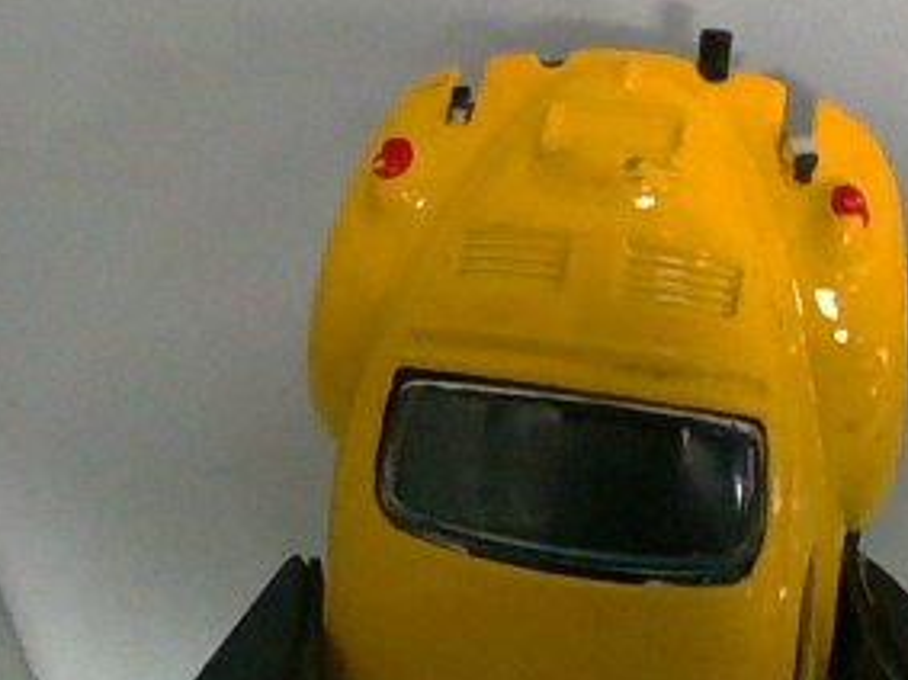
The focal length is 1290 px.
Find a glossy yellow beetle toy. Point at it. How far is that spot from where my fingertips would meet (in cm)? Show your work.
Where the fingertips would meet: pixel (547, 567), depth: about 10.2 cm
Glossy yellow beetle toy: pixel (595, 572), depth: about 8.1 cm
Forward = object depth - fingertip depth = 8.1 - 10.2 = -2.1 cm
Right of the fingertips: about 0.1 cm
Down from the fingertips: about -0.4 cm
Distance = sqrt(forward^2 + right^2 + down^2) = sqrt((-2.1)^2 + 0.1^2 + (-0.4)^2) = 2.1 cm
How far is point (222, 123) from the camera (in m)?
0.122
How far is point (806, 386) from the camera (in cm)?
8.3
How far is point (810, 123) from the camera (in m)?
0.100
